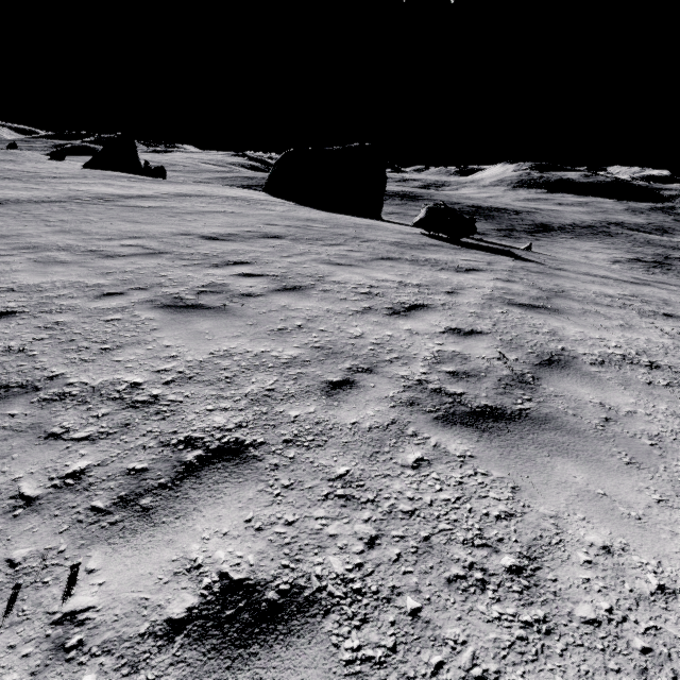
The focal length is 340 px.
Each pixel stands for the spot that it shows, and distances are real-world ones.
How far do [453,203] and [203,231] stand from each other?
264ft

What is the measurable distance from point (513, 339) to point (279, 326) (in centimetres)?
322

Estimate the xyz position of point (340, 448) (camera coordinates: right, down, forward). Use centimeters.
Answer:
(0, 83, 259)

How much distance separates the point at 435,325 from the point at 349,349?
157cm

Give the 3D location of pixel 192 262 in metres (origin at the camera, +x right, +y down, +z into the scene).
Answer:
(-3.17, -1.66, 7.32)

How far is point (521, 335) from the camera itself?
487cm

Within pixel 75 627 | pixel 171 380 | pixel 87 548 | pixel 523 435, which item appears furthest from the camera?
pixel 171 380

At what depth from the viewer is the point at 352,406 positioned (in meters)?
3.08

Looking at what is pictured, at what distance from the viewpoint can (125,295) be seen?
17.0 ft

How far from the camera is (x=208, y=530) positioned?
1938mm

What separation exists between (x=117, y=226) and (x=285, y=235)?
17.3 ft

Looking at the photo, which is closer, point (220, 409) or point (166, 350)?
point (220, 409)

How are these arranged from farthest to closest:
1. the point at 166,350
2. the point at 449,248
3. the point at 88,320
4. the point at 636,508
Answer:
the point at 449,248
the point at 88,320
the point at 166,350
the point at 636,508

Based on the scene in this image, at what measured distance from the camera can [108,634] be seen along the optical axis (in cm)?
148

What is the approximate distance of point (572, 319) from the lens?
589cm

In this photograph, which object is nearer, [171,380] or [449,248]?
[171,380]

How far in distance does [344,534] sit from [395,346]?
2581 mm

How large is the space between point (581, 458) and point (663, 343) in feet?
13.0

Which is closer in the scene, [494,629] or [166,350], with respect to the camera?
[494,629]

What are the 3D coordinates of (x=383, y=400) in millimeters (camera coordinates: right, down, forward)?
(405, 565, 3201)

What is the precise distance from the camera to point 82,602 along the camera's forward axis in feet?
5.18

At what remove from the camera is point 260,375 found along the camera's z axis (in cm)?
343

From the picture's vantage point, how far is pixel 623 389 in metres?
3.73
